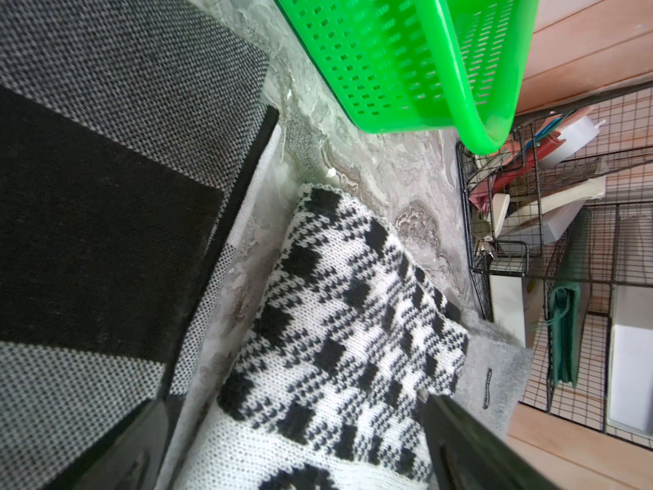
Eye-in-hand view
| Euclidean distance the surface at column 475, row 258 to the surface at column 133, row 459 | 459 mm |
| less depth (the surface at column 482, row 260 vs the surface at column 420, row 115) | The surface at column 420, row 115 |
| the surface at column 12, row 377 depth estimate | 78 mm |
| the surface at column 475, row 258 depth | 437 mm |
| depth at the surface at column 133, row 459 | 67 mm |
